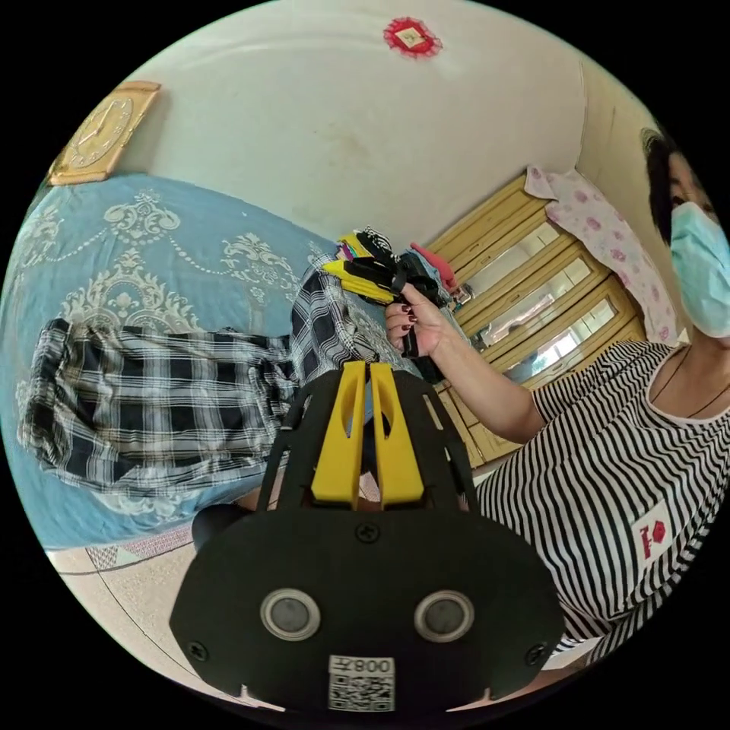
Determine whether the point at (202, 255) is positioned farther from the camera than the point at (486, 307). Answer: no
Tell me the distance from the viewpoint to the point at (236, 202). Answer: approx. 73.3 cm
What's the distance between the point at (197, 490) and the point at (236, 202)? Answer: approx. 119.2 cm
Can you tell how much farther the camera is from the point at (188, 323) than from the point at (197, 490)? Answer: approx. 13.4 cm
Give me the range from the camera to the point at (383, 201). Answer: approx. 123.1 cm
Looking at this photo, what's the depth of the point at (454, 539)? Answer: approx. 4.5 cm
